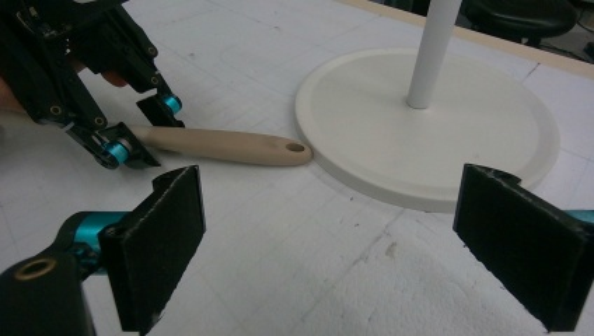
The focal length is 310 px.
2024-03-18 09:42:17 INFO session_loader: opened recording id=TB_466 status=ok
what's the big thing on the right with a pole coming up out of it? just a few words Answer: a round white stand base
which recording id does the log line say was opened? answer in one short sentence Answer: the log says recording TB_466 was opened.
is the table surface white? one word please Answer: yes
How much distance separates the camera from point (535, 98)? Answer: 0.251m
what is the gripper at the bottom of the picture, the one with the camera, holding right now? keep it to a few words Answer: nothing, its jaws are empty
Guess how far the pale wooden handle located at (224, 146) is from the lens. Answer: 0.216m
